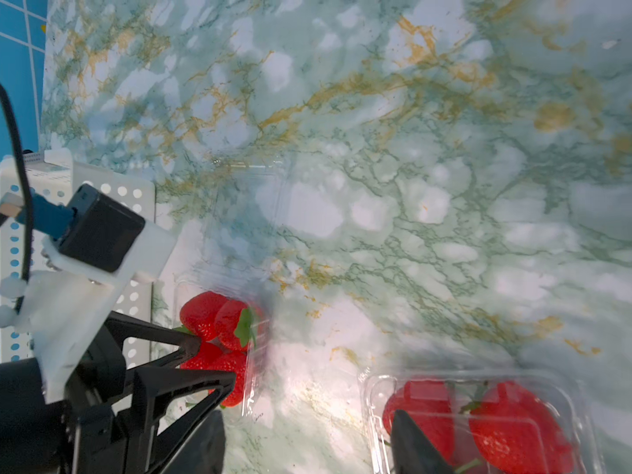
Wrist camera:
### How wide does the strawberry at <519, 437> measure?
1. 36 mm 2. 19 mm
1. 36 mm

